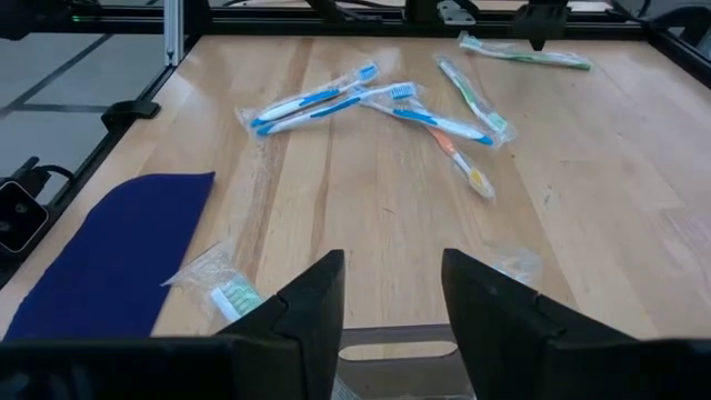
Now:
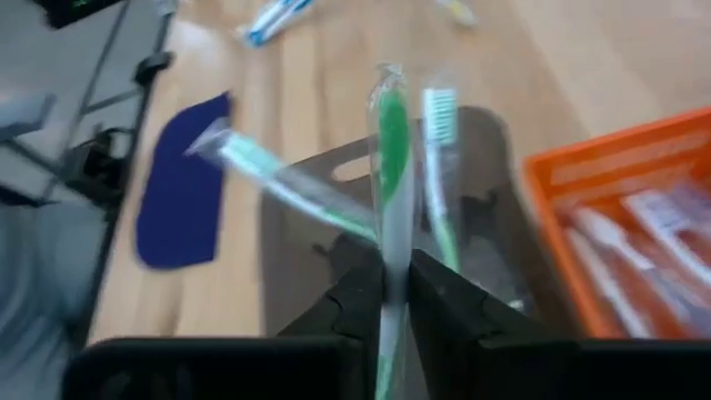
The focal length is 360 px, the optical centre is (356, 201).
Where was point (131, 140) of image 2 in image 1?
[66, 189]
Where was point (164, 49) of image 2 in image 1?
[152, 99]
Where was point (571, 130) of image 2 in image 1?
hidden
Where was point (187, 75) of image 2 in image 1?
[168, 136]
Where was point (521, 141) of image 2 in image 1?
hidden
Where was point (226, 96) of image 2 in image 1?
[211, 177]
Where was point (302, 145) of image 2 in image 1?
[286, 266]
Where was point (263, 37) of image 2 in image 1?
[270, 130]
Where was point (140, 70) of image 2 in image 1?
[117, 112]
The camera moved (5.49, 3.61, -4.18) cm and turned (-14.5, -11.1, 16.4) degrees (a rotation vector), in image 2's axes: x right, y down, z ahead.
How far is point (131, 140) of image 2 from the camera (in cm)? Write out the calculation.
Match in image 1: (66, 189)
Lens distortion: small
With the camera's turn undone = (66, 189) rotated by (14.5, 11.1, -16.4) degrees = (158, 169)
Parallax in y = 169 - 140 = 29 px
Pixels from centre = 169 - 201 = -32 px
Depth = (focal length * move down - pixels from centre * move ahead) / parallax = (360 * 3.61 - (-32) * (-4.18)) / 29 = (1299.6 - 133.76) / 29 = 1165.84 / 29 = 40.2 cm
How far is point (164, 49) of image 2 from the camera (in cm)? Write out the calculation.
Match in image 1: (152, 99)
Lens distortion: small
With the camera's turn undone = (152, 99) rotated by (14.5, 11.1, -16.4) degrees = (190, 62)
Parallax in x = 190 - 164 = 26 px
Pixels from centre = 190 - 356 = -166 px
Depth = (focal length * move right - pixels from centre * move ahead) / parallax = (360 * 5.49 - (-166) * (-4.18)) / 26 = (1976.4 - 693.88) / 26 = 1282.52 / 26 = 49.3 cm
